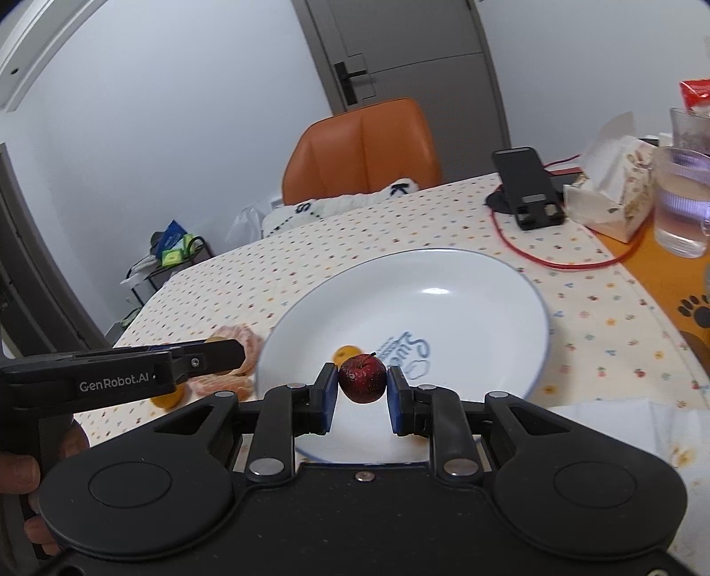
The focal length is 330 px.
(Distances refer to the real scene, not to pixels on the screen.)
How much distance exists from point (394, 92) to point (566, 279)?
5.133ft

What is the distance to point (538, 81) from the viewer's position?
3.284 ft

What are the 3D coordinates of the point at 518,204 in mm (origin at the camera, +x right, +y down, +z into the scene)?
(181, -105, 352)

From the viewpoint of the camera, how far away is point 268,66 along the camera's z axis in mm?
1367

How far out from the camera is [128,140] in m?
1.50

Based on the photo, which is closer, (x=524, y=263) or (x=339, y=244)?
(x=524, y=263)

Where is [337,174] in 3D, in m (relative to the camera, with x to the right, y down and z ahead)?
(-0.076, -0.328, 0.875)

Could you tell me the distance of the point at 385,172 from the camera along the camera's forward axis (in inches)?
31.87

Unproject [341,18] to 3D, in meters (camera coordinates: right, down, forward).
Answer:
(-0.119, -1.366, 1.225)

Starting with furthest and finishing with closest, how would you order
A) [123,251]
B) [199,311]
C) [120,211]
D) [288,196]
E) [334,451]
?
[123,251]
[120,211]
[288,196]
[199,311]
[334,451]

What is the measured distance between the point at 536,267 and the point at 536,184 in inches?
5.35

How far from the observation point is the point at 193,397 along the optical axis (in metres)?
0.28

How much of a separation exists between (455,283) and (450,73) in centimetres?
161.7

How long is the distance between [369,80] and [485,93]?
0.61m

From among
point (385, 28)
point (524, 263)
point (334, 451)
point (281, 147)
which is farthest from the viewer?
point (281, 147)

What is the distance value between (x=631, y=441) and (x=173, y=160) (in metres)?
2.15

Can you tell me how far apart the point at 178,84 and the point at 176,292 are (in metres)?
1.60

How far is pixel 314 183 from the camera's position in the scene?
89.0cm

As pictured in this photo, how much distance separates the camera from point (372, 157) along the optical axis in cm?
82.0

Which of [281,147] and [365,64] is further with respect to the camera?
[281,147]

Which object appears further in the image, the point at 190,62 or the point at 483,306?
the point at 190,62

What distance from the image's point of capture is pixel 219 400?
0.08 metres

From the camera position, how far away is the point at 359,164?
85.0 cm
